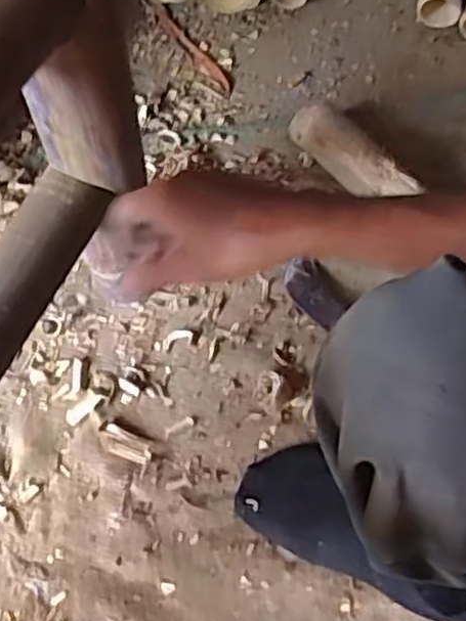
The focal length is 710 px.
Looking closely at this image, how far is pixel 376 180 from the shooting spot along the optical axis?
78.3cm

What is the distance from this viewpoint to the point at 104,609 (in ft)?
2.227

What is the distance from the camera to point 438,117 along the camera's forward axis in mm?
890

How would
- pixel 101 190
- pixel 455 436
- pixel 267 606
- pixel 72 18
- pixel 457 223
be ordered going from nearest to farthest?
pixel 455 436, pixel 72 18, pixel 457 223, pixel 101 190, pixel 267 606

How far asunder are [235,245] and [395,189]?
1.259 feet

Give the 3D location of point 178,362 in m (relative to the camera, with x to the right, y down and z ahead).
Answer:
(-0.058, 0.053, 0.769)

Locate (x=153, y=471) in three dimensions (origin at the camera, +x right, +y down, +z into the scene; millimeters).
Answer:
(-79, 155, 722)

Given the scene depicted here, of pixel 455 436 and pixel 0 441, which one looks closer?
pixel 455 436

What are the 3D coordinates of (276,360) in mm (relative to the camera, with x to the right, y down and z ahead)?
(45, 50, 761)

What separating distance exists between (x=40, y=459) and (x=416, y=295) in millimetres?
528

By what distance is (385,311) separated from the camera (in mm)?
305

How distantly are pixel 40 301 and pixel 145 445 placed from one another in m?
0.244

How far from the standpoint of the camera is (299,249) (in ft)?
1.493

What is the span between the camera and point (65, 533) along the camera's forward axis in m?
0.700

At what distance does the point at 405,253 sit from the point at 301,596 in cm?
37.4

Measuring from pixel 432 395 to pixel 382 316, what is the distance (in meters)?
0.043

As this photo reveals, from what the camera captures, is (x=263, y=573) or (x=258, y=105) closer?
(x=263, y=573)

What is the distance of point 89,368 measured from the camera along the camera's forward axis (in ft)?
2.500

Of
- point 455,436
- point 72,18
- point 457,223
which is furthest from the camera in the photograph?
point 457,223

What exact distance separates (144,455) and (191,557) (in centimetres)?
10.2

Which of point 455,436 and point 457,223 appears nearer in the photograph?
point 455,436

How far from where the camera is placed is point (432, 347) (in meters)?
0.280

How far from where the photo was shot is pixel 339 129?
0.801 metres
